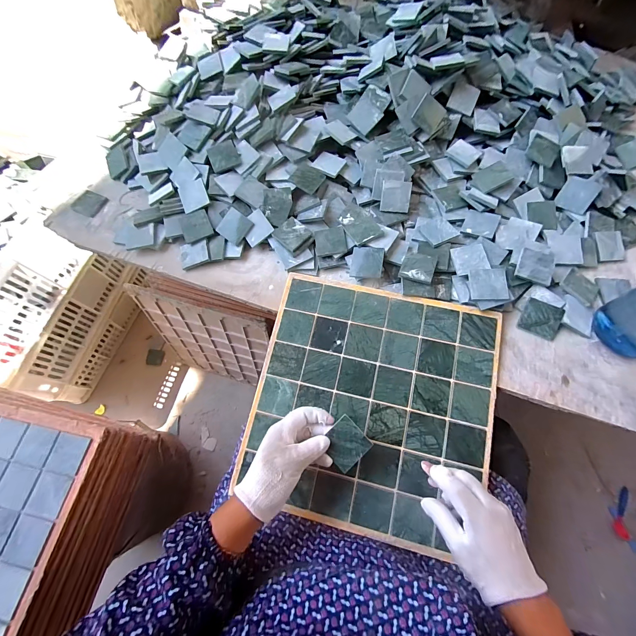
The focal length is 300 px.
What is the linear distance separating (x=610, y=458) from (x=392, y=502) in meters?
0.832

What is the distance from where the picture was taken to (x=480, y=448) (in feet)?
1.275

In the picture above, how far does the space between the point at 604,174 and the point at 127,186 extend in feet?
2.766

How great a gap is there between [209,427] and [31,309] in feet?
1.703

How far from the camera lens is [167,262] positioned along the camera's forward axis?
512mm

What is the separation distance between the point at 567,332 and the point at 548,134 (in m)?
0.356

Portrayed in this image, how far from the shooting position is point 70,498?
0.401 metres

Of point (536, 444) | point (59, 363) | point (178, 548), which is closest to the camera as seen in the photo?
point (178, 548)

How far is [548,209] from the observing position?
19.42 inches

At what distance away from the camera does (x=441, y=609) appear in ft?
0.824

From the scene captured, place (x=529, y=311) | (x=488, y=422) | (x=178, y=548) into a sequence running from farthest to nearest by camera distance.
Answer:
(x=529, y=311) > (x=488, y=422) > (x=178, y=548)

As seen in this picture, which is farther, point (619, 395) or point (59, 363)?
point (59, 363)

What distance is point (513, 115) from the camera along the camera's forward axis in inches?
20.93

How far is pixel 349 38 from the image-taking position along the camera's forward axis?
2.031 ft

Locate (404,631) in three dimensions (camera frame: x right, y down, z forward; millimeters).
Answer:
(74, 268, 253)

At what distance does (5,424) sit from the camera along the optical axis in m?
0.434

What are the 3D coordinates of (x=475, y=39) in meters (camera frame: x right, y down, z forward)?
(0.291, -0.514, 0.547)

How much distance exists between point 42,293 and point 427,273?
31.12 inches

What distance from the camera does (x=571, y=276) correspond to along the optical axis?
1.495ft

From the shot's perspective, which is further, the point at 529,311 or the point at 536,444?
the point at 536,444

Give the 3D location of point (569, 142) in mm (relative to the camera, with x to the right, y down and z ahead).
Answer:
(431, -301, 509)

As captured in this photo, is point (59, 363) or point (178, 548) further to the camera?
point (59, 363)

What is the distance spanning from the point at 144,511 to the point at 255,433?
393mm
